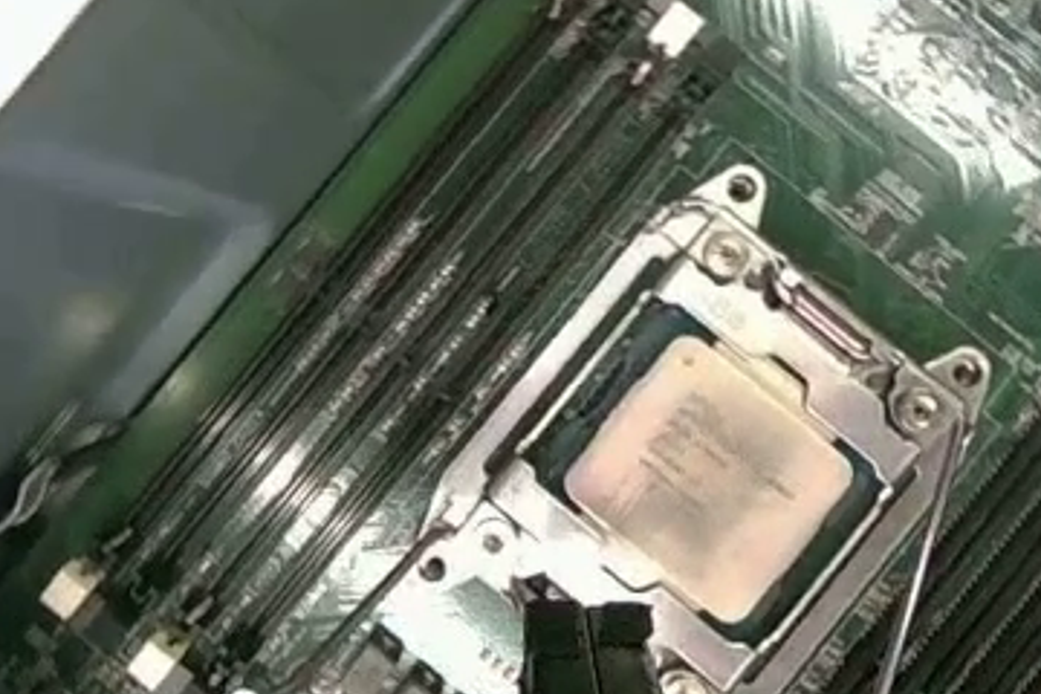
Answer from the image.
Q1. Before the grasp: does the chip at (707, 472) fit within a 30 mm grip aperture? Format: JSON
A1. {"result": false}

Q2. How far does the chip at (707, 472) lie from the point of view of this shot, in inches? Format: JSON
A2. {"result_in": 8.3}

